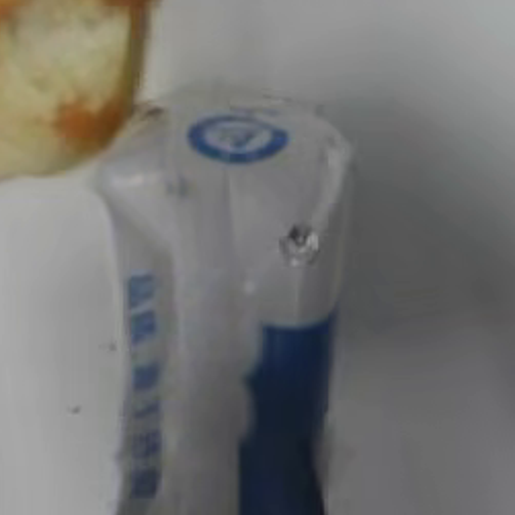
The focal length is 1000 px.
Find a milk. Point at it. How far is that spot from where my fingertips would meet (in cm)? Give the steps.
Where the fingertips would meet: pixel (287, 479), depth ≈ 12.0 cm
Milk: pixel (232, 401), depth ≈ 13.2 cm
Ahead = object depth - fingertip depth = 13.2 - 12.0 = 1.2 cm
Right of the fingertips ≈ -0.7 cm
Down from the fingertips ≈ -0.7 cm
Straight-line distance = sqrt(ahead^2 + right^2 + down^2) = sqrt(1.2^2 + (-0.7)^2 + (-0.7)^2) = 1.6 cm
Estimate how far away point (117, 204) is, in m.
0.134
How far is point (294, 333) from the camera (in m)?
0.129
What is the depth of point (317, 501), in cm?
13.8
